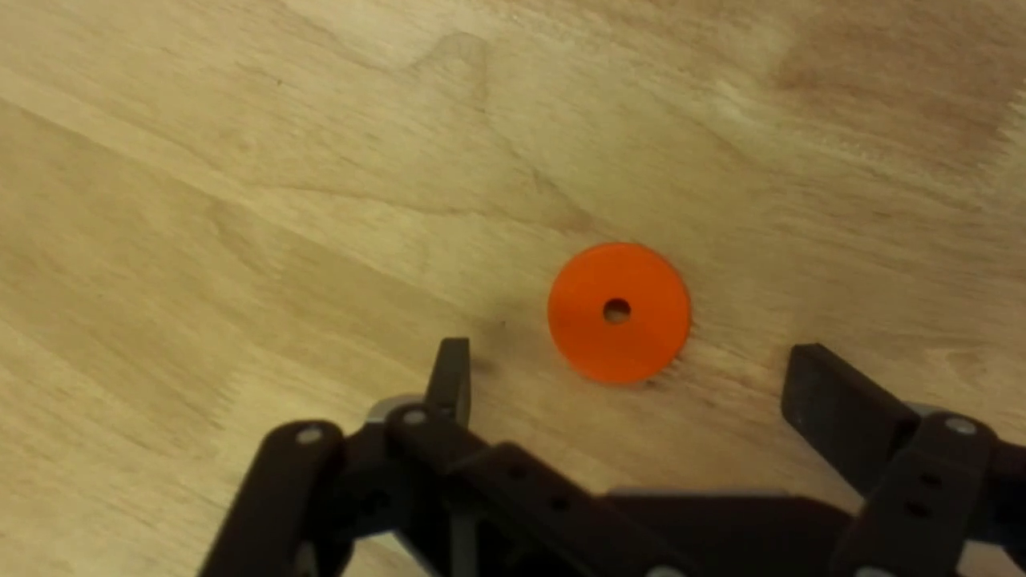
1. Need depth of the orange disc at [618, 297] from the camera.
154 millimetres
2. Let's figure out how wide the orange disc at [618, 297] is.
36 millimetres
